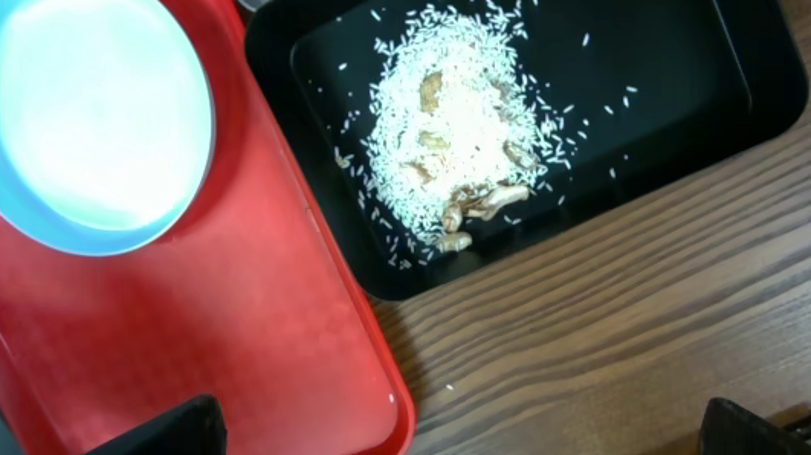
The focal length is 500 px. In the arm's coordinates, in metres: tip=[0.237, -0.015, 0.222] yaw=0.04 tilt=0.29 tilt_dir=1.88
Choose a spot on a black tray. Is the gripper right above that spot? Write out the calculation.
Black tray: at (684, 20)
Spot straight below the gripper: (489, 239)
Error right in the image ≈ 0.111 m
Error up in the image ≈ 0.133 m
Image right, in the arm's axes = (cos(yaw), sin(yaw)) = (cos(0.04), sin(0.04)) = (0.999, 0.040)
Image up, in the arm's axes = (-sin(yaw), cos(yaw)) = (-0.040, 0.999)
Move = error right × image right + error up × image up = 0.111 × (0.999, 0.040) + 0.133 × (-0.040, 0.999) = (0.106, 0.137) m
Goal = tip + move = (0.237, -0.015) + (0.106, 0.137) = (0.343, 0.122) m
Distance to move = √(0.106² + 0.137²) = 0.173 m
Lined up (within 0.02 m)? 0.173 ≥ 0.02, so no
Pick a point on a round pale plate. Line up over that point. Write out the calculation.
Round pale plate: at (96, 116)
Spot straight below the gripper: (489, 239)
Error right in the image ≈ -0.266 m
Error up in the image ≈ 0.077 m
Image right, in the arm's axes = (cos(yaw), sin(yaw)) = (cos(0.04), sin(0.04)) = (0.999, 0.040)
Image up, in the arm's axes = (-sin(yaw), cos(yaw)) = (-0.040, 0.999)
Move = error right × image right + error up × image up = -0.266 × (0.999, 0.040) + 0.077 × (-0.040, 0.999) = (-0.269, 0.066) m
Goal = tip + move = (0.237, -0.015) + (-0.269, 0.066) = (-0.032, 0.051) m
Distance to move = √((-0.269)² + 0.066²) = 0.277 m
Lined up already (within 0.02 m)? 0.277 ≥ 0.02, so no
